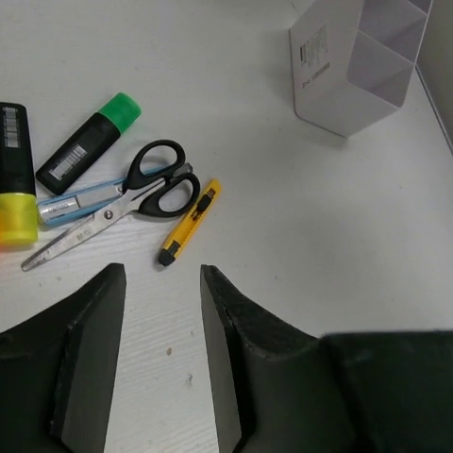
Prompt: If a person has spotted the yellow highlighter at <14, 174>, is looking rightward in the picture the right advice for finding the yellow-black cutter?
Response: Yes.

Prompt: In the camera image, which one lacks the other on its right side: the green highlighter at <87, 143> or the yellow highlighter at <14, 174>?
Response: The green highlighter.

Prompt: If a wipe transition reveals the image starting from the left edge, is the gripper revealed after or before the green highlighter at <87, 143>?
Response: After.

